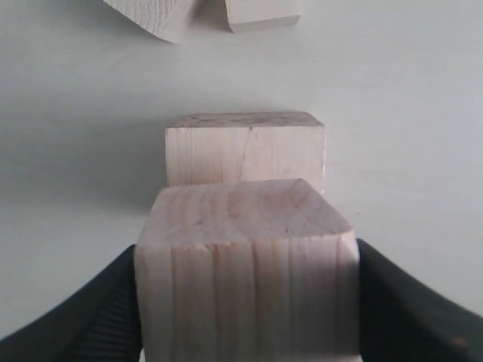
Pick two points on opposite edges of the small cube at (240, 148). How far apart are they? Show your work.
Real size ≈ 7.8 cm
Opposite edges: (166, 146), (325, 152)
Size in the image = √((325 - 166)² + (152 - 146)²) = 159 px
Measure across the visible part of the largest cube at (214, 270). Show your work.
Real size ≈ 5.6 cm
Opposite edges: (136, 271), (357, 270)
Size in the image = √((357 - 136)² + (271 - 270)²) = 221 px
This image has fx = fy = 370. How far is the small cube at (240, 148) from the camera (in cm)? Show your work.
Distance = focal length · real size / size in the image = 370 · 7.8 / 159 = 18.2 cm
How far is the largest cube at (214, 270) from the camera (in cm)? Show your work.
Distance = focal length · real size / size in the image = 370 · 5.6 / 221 = 9.4 cm
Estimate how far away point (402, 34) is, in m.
0.241
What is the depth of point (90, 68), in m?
0.259
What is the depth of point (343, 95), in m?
0.252
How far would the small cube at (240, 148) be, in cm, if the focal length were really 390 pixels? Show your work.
Distance = focal length · real size / size in the image = 390 · 7.8 / 159 = 19.1 cm
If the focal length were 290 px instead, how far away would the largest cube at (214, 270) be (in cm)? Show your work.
Distance = focal length · real size / size in the image = 290 · 5.6 / 221 = 7.3 cm
